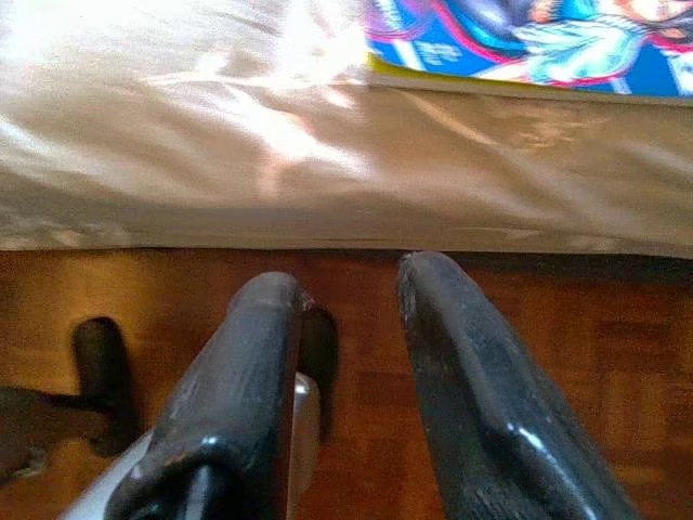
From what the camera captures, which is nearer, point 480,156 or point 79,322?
point 480,156

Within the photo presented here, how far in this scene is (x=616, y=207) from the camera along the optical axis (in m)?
0.28

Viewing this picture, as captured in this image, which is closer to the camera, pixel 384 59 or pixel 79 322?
pixel 384 59

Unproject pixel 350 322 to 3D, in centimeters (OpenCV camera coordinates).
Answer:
(1.5, 10.0, 67.7)

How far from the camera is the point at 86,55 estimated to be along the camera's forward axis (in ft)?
0.77

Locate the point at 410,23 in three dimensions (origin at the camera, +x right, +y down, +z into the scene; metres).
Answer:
(0.038, -0.125, 0.229)

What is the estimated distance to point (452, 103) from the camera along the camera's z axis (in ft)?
0.78

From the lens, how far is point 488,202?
27.1cm

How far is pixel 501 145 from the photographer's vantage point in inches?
9.80

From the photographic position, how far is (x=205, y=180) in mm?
263

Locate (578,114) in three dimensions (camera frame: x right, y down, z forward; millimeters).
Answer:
(132, -80, 236)

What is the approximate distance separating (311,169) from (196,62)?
85 millimetres

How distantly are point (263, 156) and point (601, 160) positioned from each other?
0.20 meters

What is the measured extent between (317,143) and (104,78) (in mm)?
122

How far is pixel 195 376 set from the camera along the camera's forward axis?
0.06m

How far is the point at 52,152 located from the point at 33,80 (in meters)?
0.04

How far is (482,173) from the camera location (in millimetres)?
258

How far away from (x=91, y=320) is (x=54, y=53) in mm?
538

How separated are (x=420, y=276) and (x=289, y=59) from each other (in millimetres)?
187

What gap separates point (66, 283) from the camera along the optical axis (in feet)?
2.26
